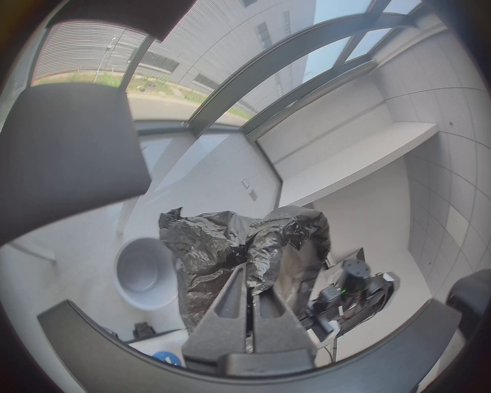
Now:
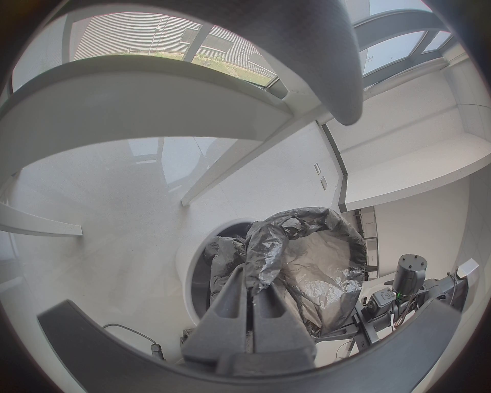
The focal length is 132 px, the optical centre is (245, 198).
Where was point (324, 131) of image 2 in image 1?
[258, 147]
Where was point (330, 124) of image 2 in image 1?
[263, 139]
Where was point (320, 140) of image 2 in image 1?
[252, 156]
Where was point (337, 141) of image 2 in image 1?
[270, 153]
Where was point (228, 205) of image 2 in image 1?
[154, 229]
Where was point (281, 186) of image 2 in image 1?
[204, 206]
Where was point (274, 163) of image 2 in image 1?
[196, 188]
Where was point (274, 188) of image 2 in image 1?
[196, 209]
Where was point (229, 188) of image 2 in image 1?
[154, 215]
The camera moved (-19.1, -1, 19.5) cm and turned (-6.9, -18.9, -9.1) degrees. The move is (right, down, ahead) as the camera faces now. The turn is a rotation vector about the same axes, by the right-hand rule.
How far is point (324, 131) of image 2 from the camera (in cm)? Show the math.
Match in image 1: (258, 147)
Lens distortion: too large to triangulate
Depth by eye ≈ 208.2 cm
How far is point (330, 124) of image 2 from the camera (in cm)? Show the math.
Match in image 1: (263, 139)
Lens distortion: too large to triangulate
Depth by eye ≈ 195.7 cm
